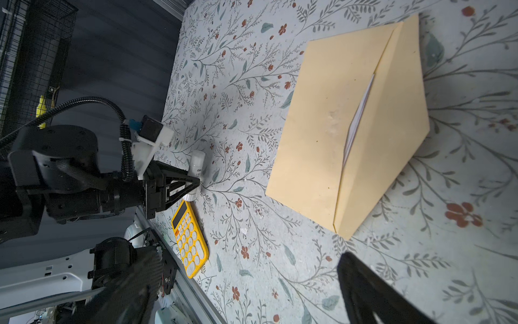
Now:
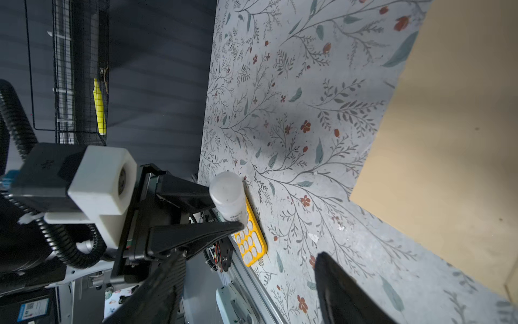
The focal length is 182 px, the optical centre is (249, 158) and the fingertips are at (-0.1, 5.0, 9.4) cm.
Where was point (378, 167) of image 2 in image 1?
[279, 169]
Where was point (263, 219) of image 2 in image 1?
[206, 228]
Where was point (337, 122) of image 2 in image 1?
[258, 142]
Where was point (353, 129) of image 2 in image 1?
[266, 146]
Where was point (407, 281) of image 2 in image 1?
[296, 242]
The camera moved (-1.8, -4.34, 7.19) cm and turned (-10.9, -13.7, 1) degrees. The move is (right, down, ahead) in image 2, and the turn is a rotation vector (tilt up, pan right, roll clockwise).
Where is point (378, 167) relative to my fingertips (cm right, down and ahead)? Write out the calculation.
In image 1: (279, 169)
Lens distortion: small
Corrected for the turn = (279, 169) rotated by (10.9, 13.7, -1) degrees = (327, 133)
Parallax in x = 327 − 378 = -51 px
Pixels from centre = 327 − 249 = 78 px
Depth = (focal length × move right − pixels from centre × move ahead) ÷ parallax = (182 × (-1.8) − 78 × 7.19) ÷ (-51) = (-327.6 − 560.82) ÷ (-51) = -888.42 ÷ (-51) = 17.4 cm
Right of the camera = (x − centre x) × depth ÷ focal length = (378 − 249) × 17.4 ÷ 182 = 12.3 cm
Down from the camera = (y − centre y) × depth ÷ focal length = (167 − 158) × 17.4 ÷ 182 = 0.9 cm
From the fingertips = (right, down, depth) − fingertips = (12.3, 0.9, 17.4) − (-0.1, 5.0, 9.4) = (12.4, -4.1, 8.0) cm
Between the fingers? no
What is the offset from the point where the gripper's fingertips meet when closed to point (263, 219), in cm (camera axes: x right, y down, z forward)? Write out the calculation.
In image 1: (206, 228)
Lens distortion: small
Corrected for the turn = (206, 228) rotated by (10.9, 13.7, -1) degrees = (252, 189)
Parallax in y = 189 − 219 = -30 px
Pixels from centre = 189 − 158 = 31 px
Depth = (focal length × move down − pixels from centre × move ahead) ÷ parallax = (182 × (-4.34) − 31 × 7.19) ÷ (-30) = (-789.88 − 222.89) ÷ (-30) = -1012.77 ÷ (-30) = 33.8 cm
Right of the camera ≈ 2.5 cm
Down from the camera ≈ 10.7 cm
From the fingertips = (right, down, depth) − fingertips = (2.5, 10.7, 33.8) − (-0.1, 5.0, 9.4) = (2.6, 5.7, 24.4) cm
Between the fingers? no
